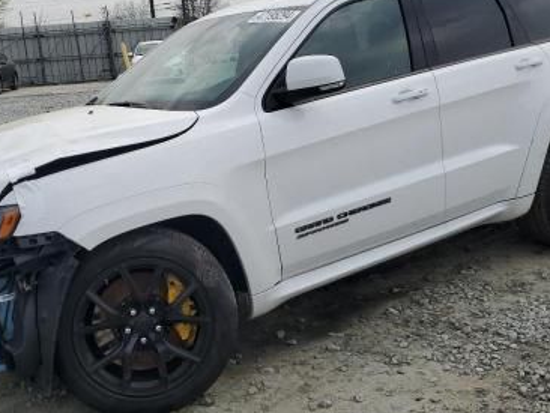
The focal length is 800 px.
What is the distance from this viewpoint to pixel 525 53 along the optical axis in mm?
4792

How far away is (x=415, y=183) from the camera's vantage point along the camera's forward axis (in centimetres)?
420

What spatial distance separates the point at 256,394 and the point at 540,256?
238cm

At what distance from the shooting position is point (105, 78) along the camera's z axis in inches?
1285

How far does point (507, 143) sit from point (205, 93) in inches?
74.0

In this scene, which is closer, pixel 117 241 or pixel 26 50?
pixel 117 241

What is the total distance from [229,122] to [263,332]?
1.33m

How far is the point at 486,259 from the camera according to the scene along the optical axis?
5200mm

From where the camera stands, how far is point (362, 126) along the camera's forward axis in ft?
13.1

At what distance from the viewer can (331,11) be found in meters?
4.09

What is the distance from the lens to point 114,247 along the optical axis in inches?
130

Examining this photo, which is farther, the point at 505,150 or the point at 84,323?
the point at 505,150

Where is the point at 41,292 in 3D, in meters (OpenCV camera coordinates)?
(-0.94, 0.34, 3.19)

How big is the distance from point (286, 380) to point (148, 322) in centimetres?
79

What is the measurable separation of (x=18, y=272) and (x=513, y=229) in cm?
374

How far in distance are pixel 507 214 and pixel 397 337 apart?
1.16 metres

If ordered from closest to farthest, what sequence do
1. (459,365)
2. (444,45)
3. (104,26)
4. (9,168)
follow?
(9,168) → (459,365) → (444,45) → (104,26)

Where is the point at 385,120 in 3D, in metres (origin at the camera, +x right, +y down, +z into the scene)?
(0.56, -0.44, 4.08)

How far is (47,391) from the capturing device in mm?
3456

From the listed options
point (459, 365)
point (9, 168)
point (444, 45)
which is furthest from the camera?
point (444, 45)

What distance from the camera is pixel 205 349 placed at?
11.5 ft

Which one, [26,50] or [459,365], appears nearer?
[459,365]

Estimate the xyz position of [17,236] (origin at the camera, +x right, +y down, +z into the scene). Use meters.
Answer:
(-1.01, 0.12, 3.12)
